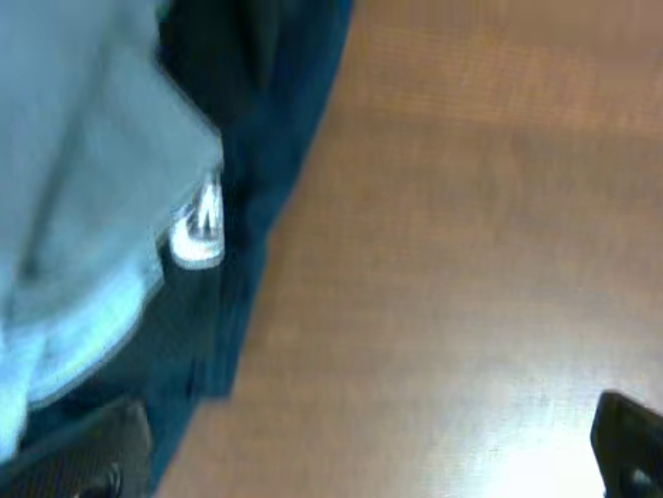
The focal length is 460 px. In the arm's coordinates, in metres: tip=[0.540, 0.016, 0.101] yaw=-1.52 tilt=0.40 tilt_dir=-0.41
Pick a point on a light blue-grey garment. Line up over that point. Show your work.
Light blue-grey garment: at (69, 147)
Going straight down, the gripper lands at: (325, 308)
Gap right in the image ≈ -0.062 m
Gap up in the image ≈ 0.056 m
Image right, in the arm's axes = (cos(yaw), sin(yaw)) = (cos(-1.52), sin(-1.52)) = (0.051, -0.999)
Image up, in the arm's axes = (-sin(yaw), cos(yaw)) = (0.999, 0.051)
Move = gap right * image right + gap up * image up = -0.062 * (0.051, -0.999) + 0.056 * (0.999, 0.051) = (0.053, 0.065) m
New position = tip + move = (0.540, 0.016) + (0.053, 0.065) = (0.593, 0.081) m
Distance to move = sqrt(0.053^2 + 0.065^2) = 0.084 m
Lined up already (within 0.02 m)? 0.084 >= 0.02, so no
